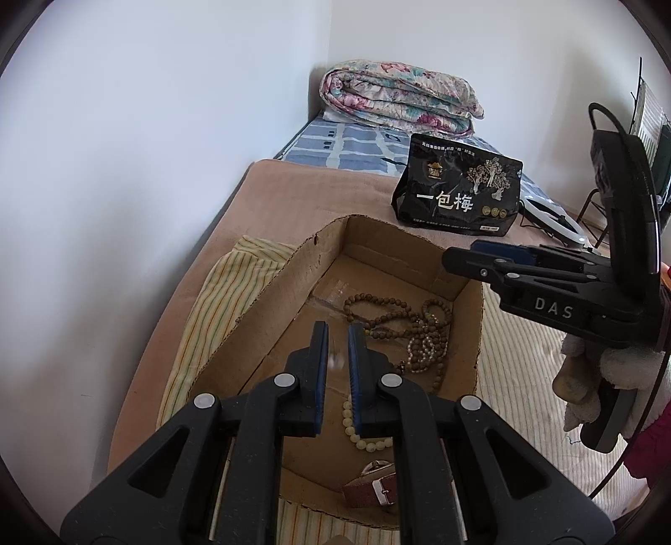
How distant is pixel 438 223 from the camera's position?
16.07 inches

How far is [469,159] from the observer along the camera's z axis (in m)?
0.36

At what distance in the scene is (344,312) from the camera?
0.26 metres

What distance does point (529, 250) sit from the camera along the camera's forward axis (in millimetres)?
160

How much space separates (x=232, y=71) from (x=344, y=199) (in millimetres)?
306

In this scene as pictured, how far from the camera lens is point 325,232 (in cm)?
26.3

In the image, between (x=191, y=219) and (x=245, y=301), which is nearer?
(x=245, y=301)

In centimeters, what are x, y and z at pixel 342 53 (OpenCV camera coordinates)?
(3.2, -121.5, 111.9)

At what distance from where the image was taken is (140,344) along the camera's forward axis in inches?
8.66

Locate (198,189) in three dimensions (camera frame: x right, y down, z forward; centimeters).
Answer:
(-19.7, -10.7, 32.1)

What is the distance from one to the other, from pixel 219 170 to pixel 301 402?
0.40 metres

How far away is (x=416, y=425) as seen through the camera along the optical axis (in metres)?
0.06

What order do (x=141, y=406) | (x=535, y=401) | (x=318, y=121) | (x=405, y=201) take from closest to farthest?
1. (x=141, y=406)
2. (x=535, y=401)
3. (x=405, y=201)
4. (x=318, y=121)

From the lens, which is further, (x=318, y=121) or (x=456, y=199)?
(x=318, y=121)

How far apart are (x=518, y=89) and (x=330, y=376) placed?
6.329 ft

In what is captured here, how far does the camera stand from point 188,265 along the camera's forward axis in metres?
0.32

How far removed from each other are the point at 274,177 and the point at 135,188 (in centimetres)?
30.6

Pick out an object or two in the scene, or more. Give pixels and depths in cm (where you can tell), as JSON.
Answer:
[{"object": "open cardboard box", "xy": [268, 294], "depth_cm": 20.1}, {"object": "black snack bag", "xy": [457, 189], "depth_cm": 38.3}, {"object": "folded floral quilt", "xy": [398, 101], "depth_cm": 92.3}, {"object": "white ring light", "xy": [553, 218]}, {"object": "cream bead bracelet", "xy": [347, 422]}, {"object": "red-strapped watch", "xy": [373, 489]}]
